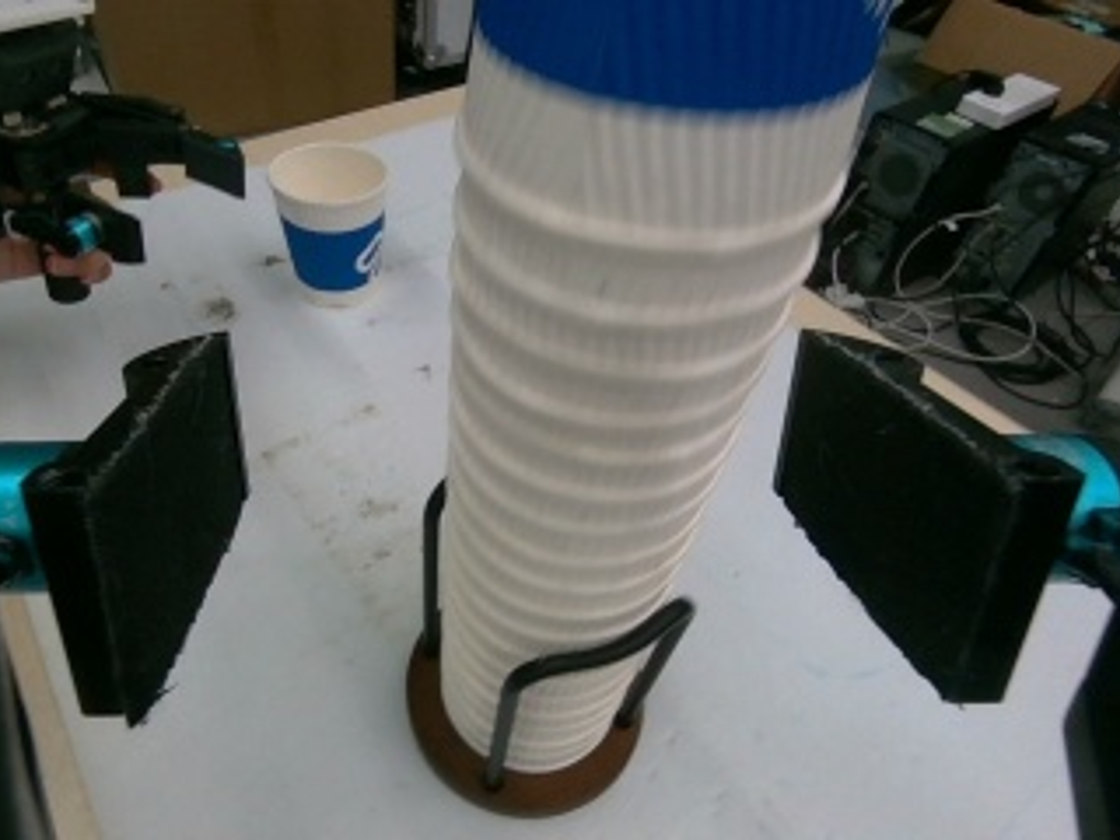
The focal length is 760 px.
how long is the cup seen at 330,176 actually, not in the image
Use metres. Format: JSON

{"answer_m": 0.11}

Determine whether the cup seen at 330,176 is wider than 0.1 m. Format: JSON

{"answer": false}

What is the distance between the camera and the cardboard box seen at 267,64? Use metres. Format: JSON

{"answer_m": 1.96}

